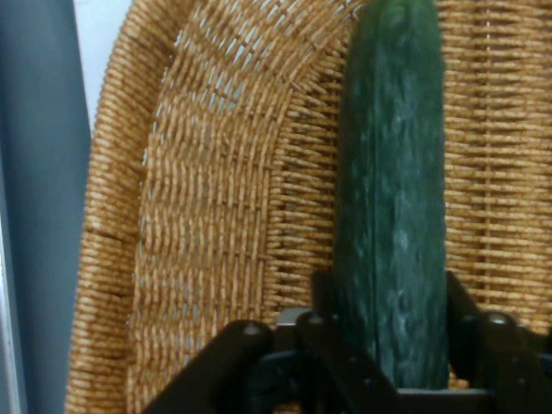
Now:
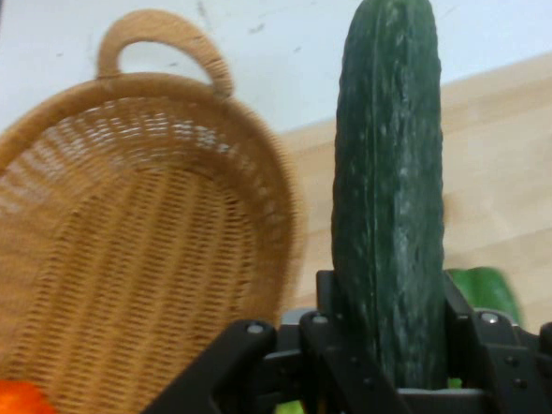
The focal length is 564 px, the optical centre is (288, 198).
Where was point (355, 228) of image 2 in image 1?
moved
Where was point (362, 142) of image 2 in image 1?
moved
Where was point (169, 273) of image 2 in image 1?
[533, 193]
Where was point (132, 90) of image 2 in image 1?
out of view
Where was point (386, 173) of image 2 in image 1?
moved
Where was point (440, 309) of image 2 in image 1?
on the gripper
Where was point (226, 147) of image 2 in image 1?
out of view
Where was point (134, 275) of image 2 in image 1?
[457, 210]
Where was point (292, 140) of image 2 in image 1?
out of view
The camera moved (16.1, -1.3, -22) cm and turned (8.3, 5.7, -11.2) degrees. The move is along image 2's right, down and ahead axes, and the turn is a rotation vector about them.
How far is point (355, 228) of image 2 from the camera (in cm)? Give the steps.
Match in image 1: it moved, so can't triangulate
Depth ~ 15.0 cm
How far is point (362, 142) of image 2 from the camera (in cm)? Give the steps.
Match in image 1: it moved, so can't triangulate
Depth ~ 15.4 cm
